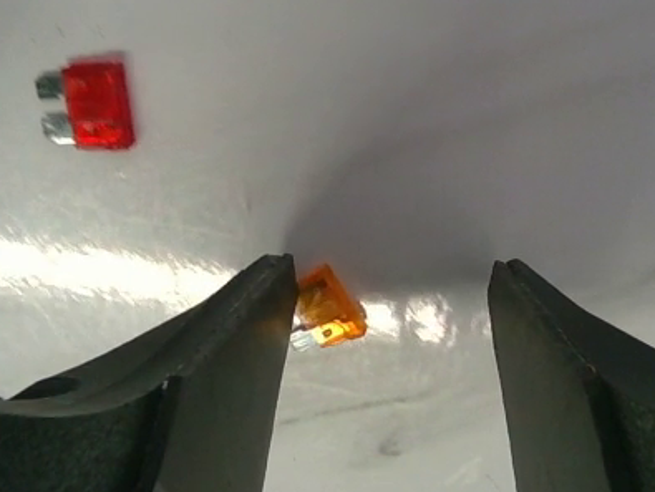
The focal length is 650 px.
Which of the two, the spot at pixel column 539, row 47 or the spot at pixel column 317, row 474, is further from the camera?
=> spot at pixel column 317, row 474
Check whether the distance from the camera to the spot at pixel column 161, row 40 is below 10 centimeters. (yes/no)
=> No.
camera to the spot at pixel column 244, row 9 distance pls
Measure in cm.
=> 13.3
